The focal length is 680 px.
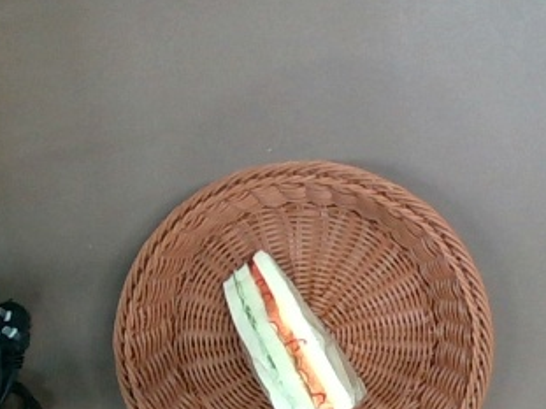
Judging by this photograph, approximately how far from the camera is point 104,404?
599 millimetres

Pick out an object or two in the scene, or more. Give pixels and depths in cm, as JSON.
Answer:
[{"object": "sandwich", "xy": [288, 350], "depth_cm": 49.0}, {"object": "basket", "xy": [174, 306], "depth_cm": 56.9}]

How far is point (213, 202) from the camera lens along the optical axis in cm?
51.9

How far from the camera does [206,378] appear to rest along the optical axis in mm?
579

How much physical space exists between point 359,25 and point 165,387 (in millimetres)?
333

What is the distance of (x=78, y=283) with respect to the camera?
0.584 meters

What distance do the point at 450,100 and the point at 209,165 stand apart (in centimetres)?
20.2

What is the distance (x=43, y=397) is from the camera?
601 mm

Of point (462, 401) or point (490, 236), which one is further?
point (490, 236)

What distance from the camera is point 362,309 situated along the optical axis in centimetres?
55.5

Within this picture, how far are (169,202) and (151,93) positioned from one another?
0.293ft

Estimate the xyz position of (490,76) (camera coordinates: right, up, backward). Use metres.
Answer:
(0.176, 0.103, -0.538)

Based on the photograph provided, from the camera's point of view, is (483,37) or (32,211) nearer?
(483,37)

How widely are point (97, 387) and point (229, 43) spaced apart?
1.027 feet

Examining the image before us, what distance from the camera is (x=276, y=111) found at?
1.814ft

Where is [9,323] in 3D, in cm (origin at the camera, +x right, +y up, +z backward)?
(-21.6, -9.8, -57.4)

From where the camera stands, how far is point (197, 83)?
21.81 inches

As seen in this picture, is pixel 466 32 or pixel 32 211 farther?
pixel 32 211
